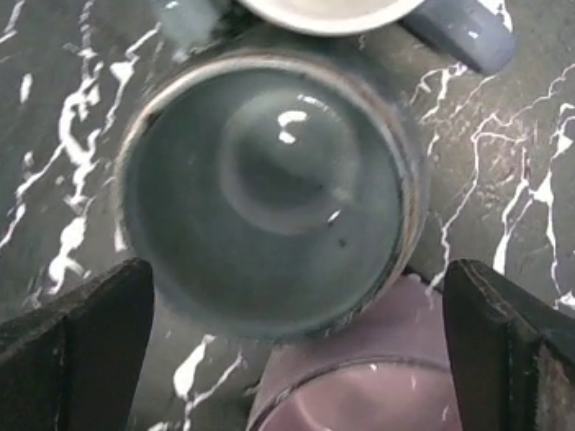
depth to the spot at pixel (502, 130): 24.3 cm
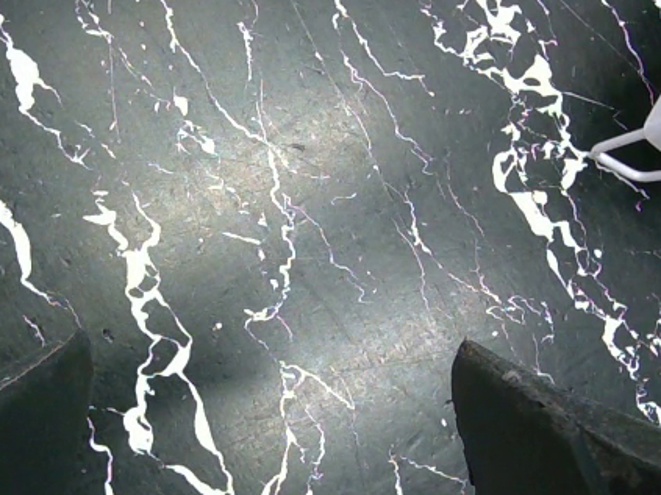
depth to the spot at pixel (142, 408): 26.0 cm
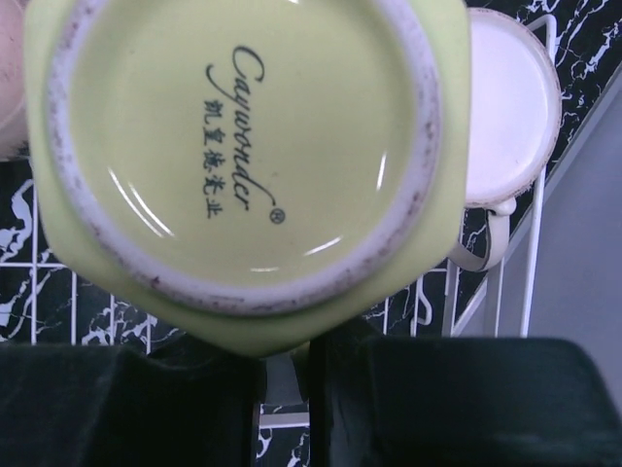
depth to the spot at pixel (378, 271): 7.2 cm
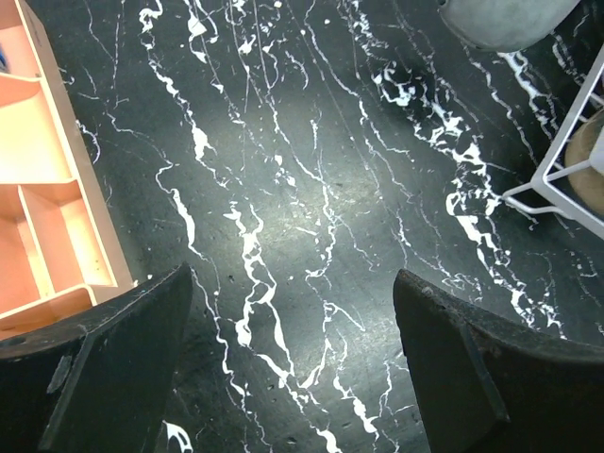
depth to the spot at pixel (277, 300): 30.0 cm
